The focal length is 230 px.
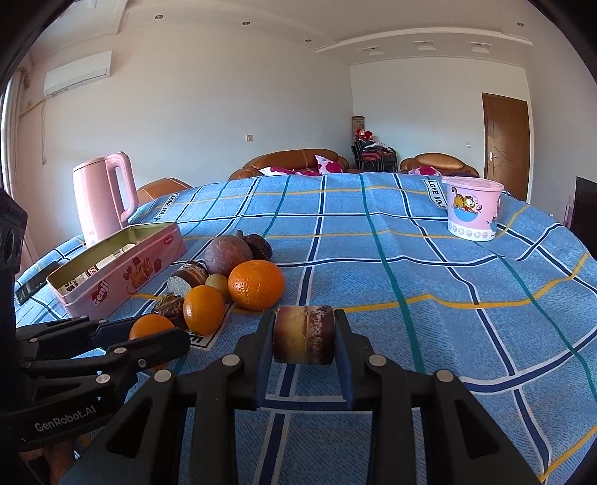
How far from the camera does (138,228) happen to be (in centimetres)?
32.8

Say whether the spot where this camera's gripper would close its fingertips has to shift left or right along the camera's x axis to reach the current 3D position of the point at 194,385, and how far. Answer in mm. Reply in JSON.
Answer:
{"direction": "left", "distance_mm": 39}

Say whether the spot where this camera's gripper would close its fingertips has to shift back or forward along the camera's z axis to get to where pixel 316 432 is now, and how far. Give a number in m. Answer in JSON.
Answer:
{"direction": "back", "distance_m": 0.042}

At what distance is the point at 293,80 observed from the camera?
2.734m

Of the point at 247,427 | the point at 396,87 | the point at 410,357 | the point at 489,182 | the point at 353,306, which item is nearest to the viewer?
the point at 247,427

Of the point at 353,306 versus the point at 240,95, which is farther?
the point at 240,95

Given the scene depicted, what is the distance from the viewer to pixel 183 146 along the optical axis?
2.053 metres

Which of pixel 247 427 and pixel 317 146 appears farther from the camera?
pixel 317 146

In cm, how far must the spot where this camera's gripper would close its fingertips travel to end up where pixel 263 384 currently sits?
5.6

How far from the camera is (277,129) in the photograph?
2.842m

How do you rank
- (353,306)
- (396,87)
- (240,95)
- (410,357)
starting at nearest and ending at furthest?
(410,357), (353,306), (240,95), (396,87)

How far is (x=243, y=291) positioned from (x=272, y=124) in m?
3.204

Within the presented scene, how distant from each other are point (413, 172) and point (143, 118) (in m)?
3.531

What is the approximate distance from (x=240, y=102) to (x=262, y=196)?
106.58 inches

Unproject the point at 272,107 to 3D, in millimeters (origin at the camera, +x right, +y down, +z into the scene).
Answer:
(-392, -2080, 2675)

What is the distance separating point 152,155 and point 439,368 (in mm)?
2617

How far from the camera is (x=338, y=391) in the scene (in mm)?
109

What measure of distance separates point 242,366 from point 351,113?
4.830m

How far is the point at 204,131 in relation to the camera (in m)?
2.164

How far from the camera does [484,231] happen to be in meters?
0.249

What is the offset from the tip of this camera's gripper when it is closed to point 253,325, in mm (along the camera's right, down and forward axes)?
(-38, 16, 39)

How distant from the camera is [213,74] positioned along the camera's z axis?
194.4 centimetres

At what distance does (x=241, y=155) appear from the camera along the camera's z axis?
259.4cm

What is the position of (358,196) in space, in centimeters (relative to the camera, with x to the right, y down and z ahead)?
(10.8, -11.4, 41.0)

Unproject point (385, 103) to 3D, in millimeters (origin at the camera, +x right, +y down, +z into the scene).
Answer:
(1581, -2858, 3363)

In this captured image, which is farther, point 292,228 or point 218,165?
point 218,165

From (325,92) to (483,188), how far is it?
13.438ft
